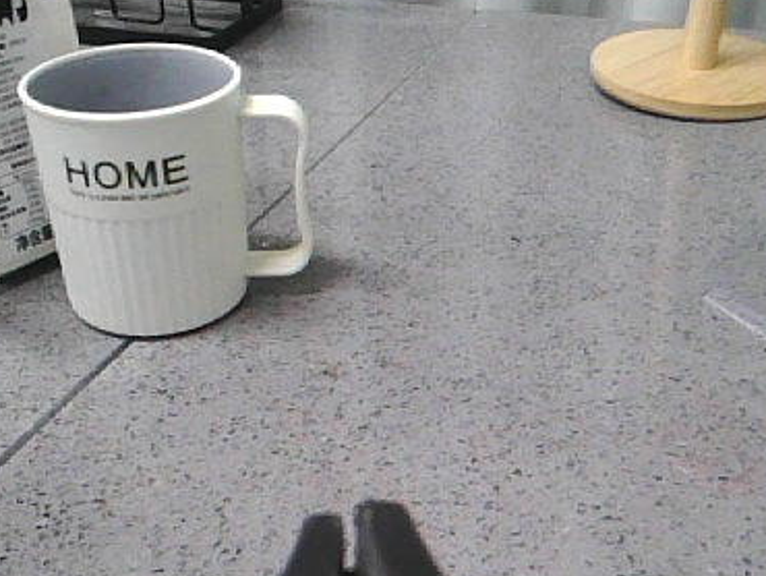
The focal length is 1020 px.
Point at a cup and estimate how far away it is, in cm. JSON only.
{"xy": [135, 125], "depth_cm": 35.7}
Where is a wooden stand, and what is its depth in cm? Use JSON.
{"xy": [696, 73], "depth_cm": 61.8}
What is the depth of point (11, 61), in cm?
40.2
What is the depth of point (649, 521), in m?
0.318
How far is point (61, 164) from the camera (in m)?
0.372
